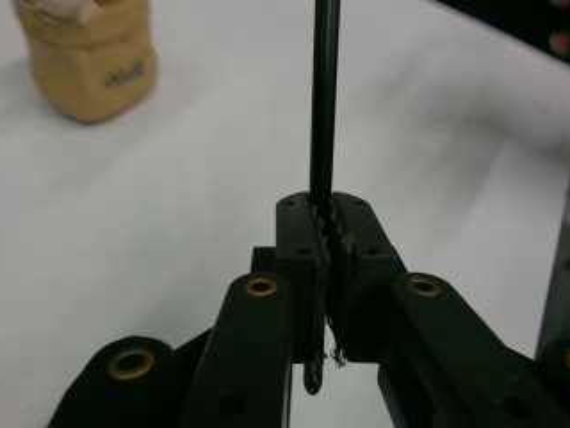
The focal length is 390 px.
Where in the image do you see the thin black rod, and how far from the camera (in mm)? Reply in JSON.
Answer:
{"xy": [325, 98], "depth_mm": 99}

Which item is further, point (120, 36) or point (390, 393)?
point (120, 36)

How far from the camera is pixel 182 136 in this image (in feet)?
0.91

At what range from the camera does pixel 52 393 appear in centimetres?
17.7

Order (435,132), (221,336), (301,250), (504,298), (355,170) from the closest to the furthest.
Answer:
(221,336), (301,250), (504,298), (355,170), (435,132)

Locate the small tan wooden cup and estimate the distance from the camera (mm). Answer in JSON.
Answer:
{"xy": [88, 59], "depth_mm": 228}

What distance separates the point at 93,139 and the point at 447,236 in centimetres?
25.4

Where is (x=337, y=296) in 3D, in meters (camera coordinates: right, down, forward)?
(0.011, 0.018, 0.085)

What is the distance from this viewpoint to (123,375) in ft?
0.18

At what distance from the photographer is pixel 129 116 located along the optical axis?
0.910ft

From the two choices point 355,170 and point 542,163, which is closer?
point 355,170

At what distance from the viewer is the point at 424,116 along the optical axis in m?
0.34

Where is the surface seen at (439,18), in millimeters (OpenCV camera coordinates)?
(173, -219, 431)

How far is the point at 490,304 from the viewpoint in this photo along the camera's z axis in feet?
0.81

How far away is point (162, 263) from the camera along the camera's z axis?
0.22 meters

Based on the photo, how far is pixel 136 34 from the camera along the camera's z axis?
24.4 cm

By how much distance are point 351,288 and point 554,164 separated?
1.119 feet

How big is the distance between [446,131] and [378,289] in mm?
292

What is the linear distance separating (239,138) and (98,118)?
9.7cm
